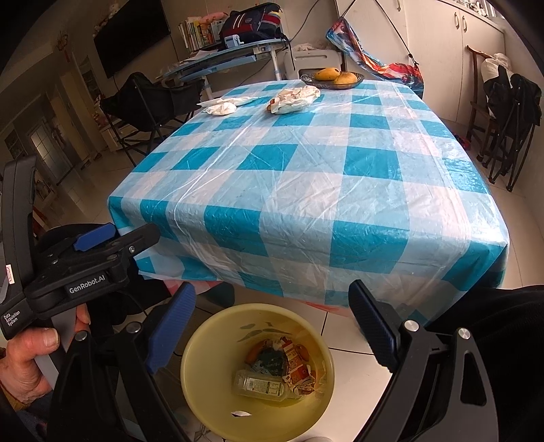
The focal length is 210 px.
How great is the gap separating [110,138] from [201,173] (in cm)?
273.0

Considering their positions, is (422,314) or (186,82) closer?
(422,314)

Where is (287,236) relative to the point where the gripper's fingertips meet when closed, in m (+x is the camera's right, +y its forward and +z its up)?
(0.010, 0.026, 0.030)

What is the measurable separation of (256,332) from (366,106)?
1.500ft

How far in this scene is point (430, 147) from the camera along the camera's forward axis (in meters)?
0.175

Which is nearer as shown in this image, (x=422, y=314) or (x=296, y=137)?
(x=422, y=314)

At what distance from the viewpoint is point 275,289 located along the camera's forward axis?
257 mm

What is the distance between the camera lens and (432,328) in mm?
159

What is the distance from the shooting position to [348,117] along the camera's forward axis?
253mm

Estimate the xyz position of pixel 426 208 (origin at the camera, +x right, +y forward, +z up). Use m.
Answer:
(0.116, 0.125, 0.015)

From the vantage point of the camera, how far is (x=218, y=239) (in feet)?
0.630

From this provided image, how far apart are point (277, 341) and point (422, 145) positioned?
17.30 inches

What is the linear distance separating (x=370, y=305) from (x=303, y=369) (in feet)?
1.254

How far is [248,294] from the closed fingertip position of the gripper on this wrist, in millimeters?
477

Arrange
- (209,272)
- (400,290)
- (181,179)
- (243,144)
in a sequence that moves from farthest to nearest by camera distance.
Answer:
(209,272) > (243,144) > (181,179) > (400,290)

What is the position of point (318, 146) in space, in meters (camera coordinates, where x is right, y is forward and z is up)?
(0.050, 0.211, 0.089)

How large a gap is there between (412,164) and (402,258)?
0.322 ft

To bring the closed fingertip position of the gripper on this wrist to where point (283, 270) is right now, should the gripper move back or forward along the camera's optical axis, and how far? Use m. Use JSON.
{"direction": "forward", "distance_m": 0.073}

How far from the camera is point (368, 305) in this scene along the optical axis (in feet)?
0.279

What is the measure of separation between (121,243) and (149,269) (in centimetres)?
20.8

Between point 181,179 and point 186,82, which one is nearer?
point 181,179

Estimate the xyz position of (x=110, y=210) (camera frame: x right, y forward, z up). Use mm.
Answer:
(-253, 255, 27)

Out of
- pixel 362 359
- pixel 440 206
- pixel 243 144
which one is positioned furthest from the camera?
pixel 362 359

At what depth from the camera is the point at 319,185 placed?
16.7 cm

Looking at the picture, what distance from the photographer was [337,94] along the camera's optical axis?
1.094 feet

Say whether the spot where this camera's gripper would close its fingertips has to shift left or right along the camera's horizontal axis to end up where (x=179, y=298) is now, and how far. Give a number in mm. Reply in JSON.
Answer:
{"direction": "left", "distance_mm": 46}

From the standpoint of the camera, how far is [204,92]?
134.4cm
